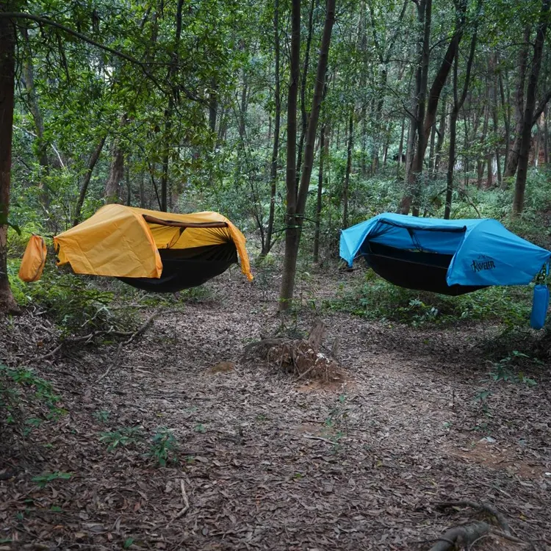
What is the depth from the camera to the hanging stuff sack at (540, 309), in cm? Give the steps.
Opposite edges: (542, 284), (537, 329)
Real span parallel to the image plane ≈ 38.2 cm
Apparent span = √((542 − 537)² + (329 − 284)²) = 45 px
Focal length ≈ 500 px
Distance = focal length × real span / apparent span = 500 × 38.2 / 45 = 424.4 cm
